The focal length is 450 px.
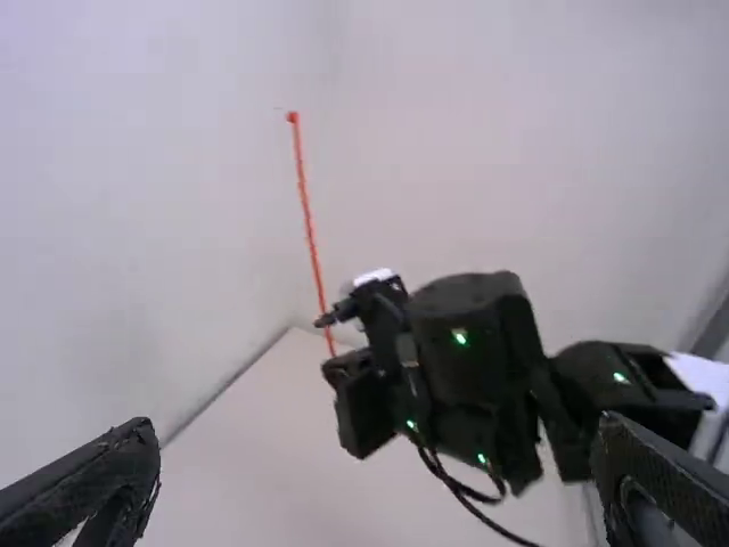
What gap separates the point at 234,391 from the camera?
82.0 cm

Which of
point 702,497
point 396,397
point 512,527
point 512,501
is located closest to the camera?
point 702,497

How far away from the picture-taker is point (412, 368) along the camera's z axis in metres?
0.294

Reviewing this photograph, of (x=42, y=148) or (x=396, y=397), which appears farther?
(x=42, y=148)

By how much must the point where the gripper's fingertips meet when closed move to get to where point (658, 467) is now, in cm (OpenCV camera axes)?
(4.7, -0.3, -2.2)

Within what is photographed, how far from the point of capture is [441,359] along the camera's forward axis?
10.01 inches

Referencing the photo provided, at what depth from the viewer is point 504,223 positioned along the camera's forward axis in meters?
0.852

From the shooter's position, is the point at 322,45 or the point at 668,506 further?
the point at 322,45

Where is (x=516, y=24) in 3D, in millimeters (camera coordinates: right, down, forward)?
(237, -422, 735)

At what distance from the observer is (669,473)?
71 millimetres

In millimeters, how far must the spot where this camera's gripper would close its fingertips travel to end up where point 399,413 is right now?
238

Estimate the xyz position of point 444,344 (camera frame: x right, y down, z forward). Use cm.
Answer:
(3.9, 3.7, 24.8)

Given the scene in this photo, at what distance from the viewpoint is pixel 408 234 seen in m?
0.918

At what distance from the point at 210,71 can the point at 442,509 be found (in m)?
0.702

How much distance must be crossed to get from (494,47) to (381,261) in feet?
1.489

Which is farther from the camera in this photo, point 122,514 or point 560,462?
point 560,462

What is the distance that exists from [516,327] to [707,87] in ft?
2.314

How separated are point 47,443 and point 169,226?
270mm

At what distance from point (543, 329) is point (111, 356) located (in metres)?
0.757

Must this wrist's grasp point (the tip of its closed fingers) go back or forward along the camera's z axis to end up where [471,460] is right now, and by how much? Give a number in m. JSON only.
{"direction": "forward", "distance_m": 0.183}

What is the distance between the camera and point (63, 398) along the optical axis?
471 millimetres

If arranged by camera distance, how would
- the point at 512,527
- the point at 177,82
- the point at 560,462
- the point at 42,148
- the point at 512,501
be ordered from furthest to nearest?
the point at 512,501, the point at 512,527, the point at 177,82, the point at 42,148, the point at 560,462

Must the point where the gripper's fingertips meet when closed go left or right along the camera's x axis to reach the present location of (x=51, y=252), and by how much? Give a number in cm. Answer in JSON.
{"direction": "left", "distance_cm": 29.6}

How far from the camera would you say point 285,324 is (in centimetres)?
102.7

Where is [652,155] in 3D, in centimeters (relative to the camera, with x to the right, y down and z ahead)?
(46.7, -20.6, 74.1)

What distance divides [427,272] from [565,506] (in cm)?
49.2

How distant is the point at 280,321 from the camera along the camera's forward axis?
0.990m
